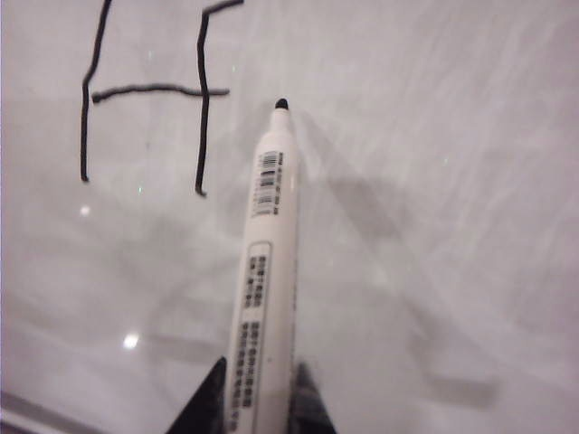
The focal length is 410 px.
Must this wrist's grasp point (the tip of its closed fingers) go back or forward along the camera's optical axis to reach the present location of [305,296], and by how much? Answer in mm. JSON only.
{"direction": "forward", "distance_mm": 86}

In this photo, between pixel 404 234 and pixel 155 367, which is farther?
pixel 155 367

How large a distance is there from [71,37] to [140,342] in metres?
0.167

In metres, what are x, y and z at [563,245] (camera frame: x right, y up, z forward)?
(0.100, -0.011, 0.154)

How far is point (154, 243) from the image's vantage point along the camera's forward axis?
0.675 ft

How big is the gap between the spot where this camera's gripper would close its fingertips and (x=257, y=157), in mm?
65

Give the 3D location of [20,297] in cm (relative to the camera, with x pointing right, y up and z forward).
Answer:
(-16.9, -4.9, 25.4)

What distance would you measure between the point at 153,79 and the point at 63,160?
0.067 m

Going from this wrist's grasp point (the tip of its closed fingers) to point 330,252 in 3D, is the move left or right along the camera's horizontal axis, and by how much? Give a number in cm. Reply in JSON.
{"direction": "right", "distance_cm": 2.5}

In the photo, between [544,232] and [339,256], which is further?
[339,256]

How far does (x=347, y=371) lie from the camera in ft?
0.702

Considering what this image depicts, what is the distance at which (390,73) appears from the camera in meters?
0.141

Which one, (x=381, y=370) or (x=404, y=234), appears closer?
(x=404, y=234)

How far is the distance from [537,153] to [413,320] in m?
0.088

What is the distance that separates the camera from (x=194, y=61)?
157 millimetres

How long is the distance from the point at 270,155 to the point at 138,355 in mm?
185

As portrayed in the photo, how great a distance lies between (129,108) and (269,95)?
0.062m

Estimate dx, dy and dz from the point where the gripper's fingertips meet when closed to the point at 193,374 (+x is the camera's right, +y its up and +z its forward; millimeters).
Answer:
(-52, -50, 137)

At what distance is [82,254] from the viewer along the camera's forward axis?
0.728 feet

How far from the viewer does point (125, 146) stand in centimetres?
18.3

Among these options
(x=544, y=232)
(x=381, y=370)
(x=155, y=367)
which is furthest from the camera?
(x=155, y=367)

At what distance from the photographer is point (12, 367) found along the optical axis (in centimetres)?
29.6

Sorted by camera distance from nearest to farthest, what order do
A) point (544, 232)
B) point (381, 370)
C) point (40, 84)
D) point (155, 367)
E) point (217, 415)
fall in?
point (217, 415) → point (544, 232) → point (40, 84) → point (381, 370) → point (155, 367)

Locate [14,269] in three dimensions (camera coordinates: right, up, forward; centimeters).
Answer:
(-16.5, -3.1, 24.3)

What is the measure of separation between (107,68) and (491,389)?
222mm

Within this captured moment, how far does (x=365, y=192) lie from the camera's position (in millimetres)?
164

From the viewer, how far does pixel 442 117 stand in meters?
0.144
